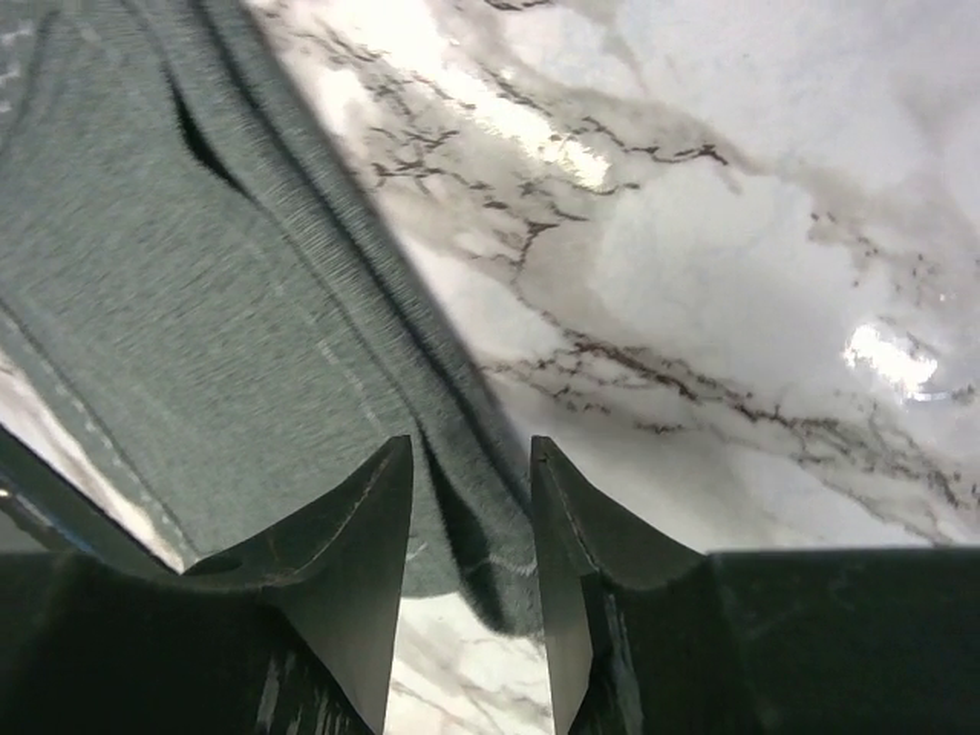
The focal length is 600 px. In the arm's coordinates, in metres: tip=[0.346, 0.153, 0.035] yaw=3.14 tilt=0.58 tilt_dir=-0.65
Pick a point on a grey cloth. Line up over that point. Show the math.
Grey cloth: pixel (216, 313)
Where the gripper would land: (507, 408)
Gap right in the image ≈ -0.108 m
Gap up in the image ≈ 0.008 m
Image right, in the arm's axes = (cos(yaw), sin(yaw)) = (cos(3.14), sin(3.14)) = (-1.000, 0.002)
Image up, in the arm's axes = (-sin(yaw), cos(yaw)) = (-0.002, -1.000)
Move = gap right × image right + gap up × image up = -0.108 × (-1.000, 0.002) + 0.008 × (-0.002, -1.000) = (0.108, -0.008) m
New position = tip + move = (0.346, 0.153) + (0.108, -0.008) = (0.454, 0.145) m
Length of the move = √(0.108² + (-0.008)²) = 0.108 m
Lined up already (within 0.02 m)? 0.108 ≥ 0.02, so no
